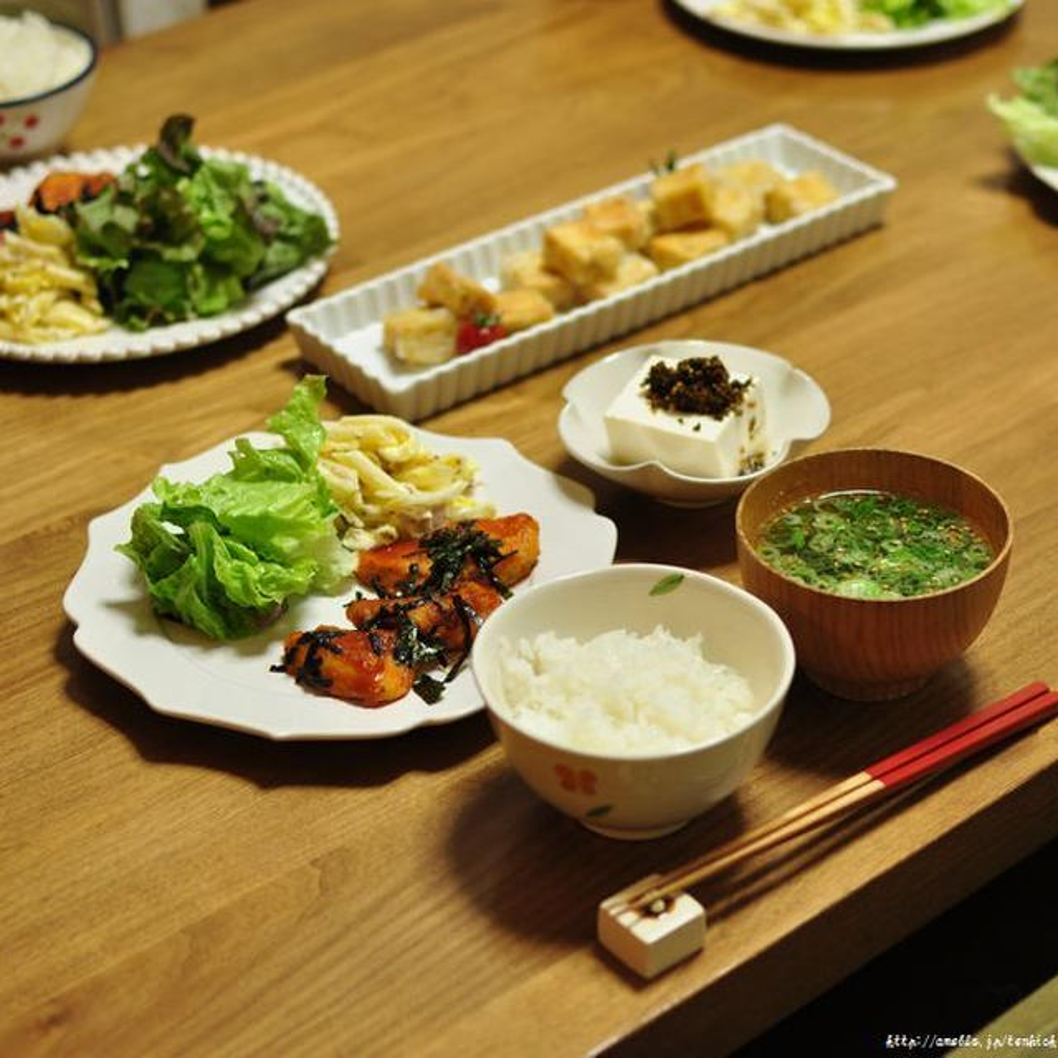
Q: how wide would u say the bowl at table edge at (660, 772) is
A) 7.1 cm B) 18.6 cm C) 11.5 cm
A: C)
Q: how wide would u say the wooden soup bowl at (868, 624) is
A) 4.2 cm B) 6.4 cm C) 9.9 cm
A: C)
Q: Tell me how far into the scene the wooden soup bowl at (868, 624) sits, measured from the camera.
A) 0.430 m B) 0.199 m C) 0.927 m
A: C)
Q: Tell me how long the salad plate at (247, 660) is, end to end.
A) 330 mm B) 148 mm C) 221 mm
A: C)
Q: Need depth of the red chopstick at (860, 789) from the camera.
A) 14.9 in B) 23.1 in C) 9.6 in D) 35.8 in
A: D)
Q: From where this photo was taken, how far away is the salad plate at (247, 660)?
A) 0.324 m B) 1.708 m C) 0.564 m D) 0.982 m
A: D)
